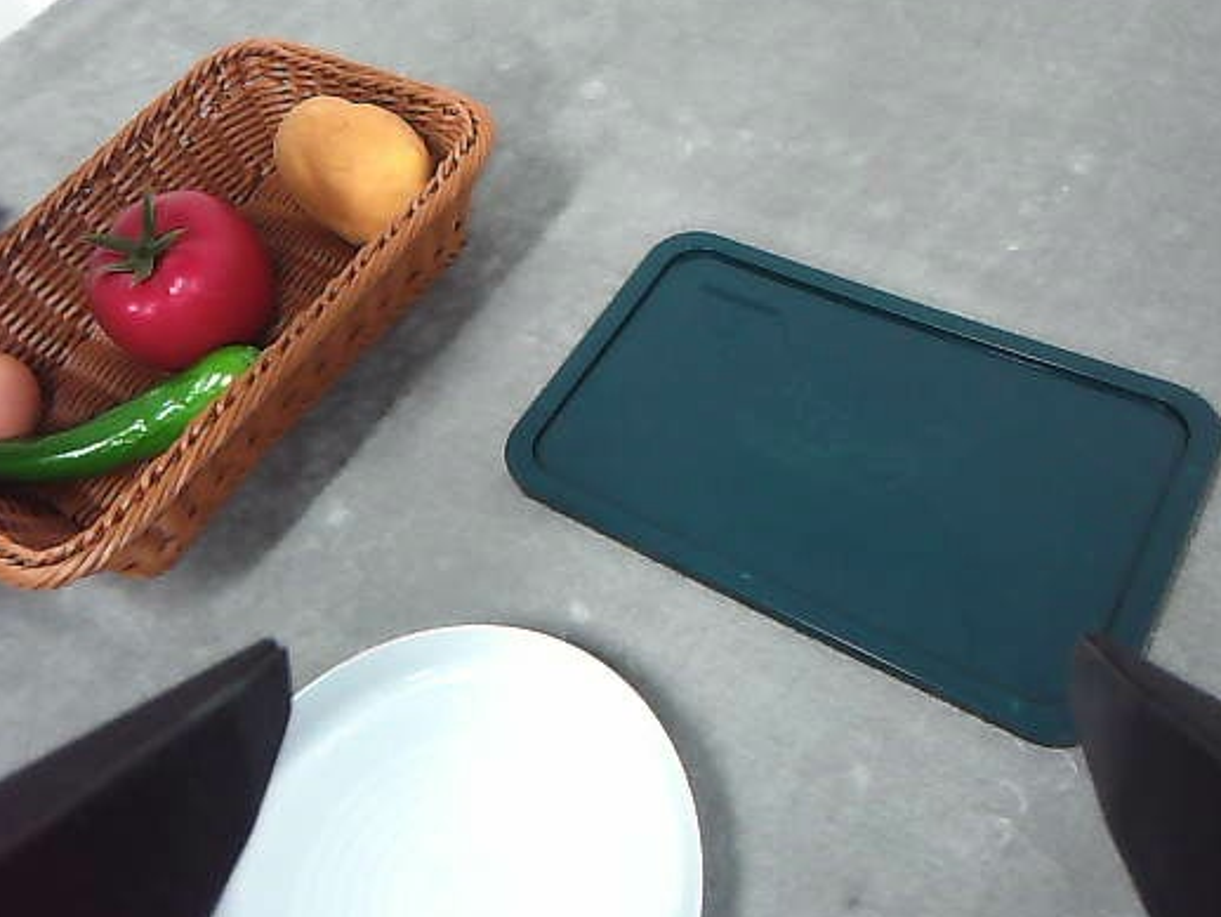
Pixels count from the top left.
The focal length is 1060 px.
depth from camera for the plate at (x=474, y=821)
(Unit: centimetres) I'd estimate 38.1 centimetres.
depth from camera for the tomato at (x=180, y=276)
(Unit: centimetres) I'd estimate 48.1 centimetres.
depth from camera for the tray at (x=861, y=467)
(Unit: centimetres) I'd estimate 44.3 centimetres.
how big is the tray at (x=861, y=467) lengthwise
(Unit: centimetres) 27.0 centimetres end to end.
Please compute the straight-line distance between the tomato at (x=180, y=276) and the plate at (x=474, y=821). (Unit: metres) Looks like 0.276 metres.
